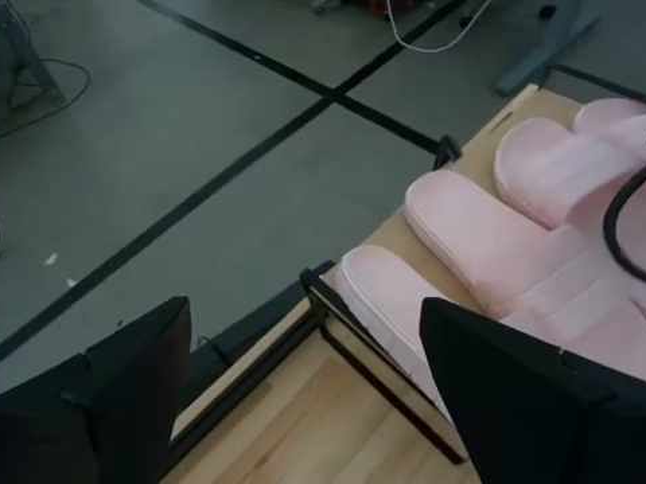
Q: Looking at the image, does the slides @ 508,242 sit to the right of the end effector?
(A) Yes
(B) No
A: (A)
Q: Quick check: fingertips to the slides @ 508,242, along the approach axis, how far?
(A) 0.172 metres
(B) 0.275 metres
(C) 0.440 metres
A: (B)
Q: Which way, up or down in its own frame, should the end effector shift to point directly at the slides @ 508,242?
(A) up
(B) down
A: (B)
